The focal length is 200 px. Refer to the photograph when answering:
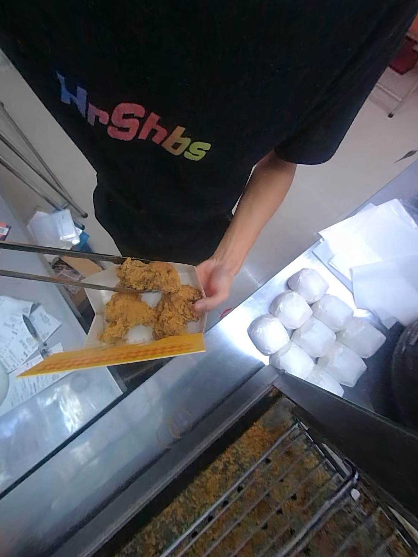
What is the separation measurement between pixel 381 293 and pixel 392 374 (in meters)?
0.195

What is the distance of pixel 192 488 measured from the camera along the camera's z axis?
323 mm

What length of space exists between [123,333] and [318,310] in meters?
0.438

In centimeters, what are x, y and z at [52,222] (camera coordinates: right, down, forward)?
(-91.5, -32.6, 118.9)

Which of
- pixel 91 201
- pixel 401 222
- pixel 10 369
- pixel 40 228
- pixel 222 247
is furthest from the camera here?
pixel 91 201

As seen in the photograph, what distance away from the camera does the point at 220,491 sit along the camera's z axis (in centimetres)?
32.6

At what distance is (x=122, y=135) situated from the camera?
0.234m

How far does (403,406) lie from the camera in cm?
43.2

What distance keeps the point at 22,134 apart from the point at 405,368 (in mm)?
2947

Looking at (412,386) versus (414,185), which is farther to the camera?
(414,185)

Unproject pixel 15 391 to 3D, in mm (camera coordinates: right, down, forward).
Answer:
(-445, 259, 467)

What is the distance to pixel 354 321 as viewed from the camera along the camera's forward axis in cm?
48.8

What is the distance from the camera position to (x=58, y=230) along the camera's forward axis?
1174mm

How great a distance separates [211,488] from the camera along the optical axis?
12.81 inches

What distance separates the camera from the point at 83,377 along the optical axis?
477 mm

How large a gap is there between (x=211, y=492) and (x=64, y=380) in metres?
0.384

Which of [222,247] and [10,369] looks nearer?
[222,247]

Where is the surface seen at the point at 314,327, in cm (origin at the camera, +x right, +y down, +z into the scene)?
(24.8, 11.5, 47.9)

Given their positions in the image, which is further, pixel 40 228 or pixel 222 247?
pixel 40 228

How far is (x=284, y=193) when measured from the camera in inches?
15.58

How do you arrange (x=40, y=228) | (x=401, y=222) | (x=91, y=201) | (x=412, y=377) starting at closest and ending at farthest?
(x=412, y=377) < (x=401, y=222) < (x=40, y=228) < (x=91, y=201)

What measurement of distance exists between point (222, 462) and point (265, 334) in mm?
248

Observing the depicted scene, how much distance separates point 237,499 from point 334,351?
340 millimetres
